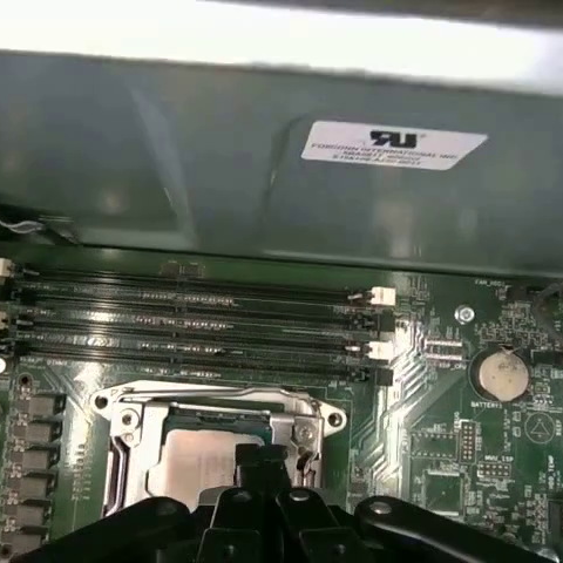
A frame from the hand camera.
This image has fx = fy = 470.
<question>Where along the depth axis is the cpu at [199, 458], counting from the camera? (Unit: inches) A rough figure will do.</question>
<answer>7 in</answer>
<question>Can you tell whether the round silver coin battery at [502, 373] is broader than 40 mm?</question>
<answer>Nope</answer>
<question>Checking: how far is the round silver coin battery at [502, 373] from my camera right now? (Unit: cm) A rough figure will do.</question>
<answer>18 cm</answer>
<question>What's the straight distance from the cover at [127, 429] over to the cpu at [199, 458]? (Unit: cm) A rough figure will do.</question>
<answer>3 cm</answer>
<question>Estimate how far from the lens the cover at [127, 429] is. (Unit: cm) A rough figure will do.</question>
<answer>18 cm</answer>
